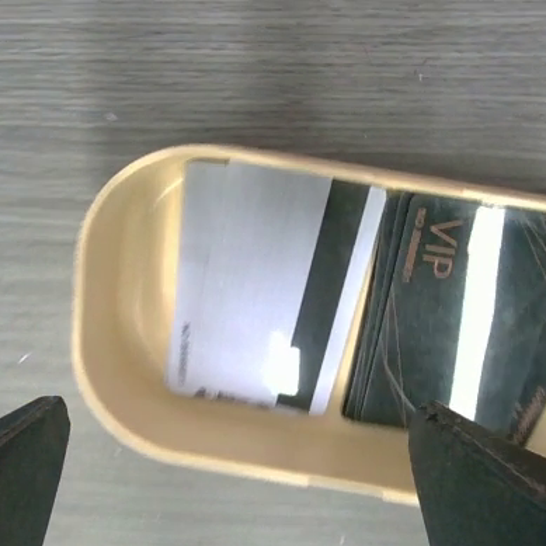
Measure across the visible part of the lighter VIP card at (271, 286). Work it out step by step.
True size: about 6.5 cm
Opposite edges: (178, 274), (356, 298)
Size in the image = sqrt((356 - 178)^2 + (298 - 274)^2) = 180 px
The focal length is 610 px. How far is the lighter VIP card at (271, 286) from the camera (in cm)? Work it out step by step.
Depth = focal length * true size / size in the image = 610 * 6.5 / 180 = 22.0 cm
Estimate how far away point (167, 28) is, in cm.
20.1
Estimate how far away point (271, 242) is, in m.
0.22
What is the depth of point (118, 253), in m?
0.21
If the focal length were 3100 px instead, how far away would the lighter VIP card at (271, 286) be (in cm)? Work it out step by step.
Depth = focal length * true size / size in the image = 3100 * 6.5 / 180 = 111.9 cm
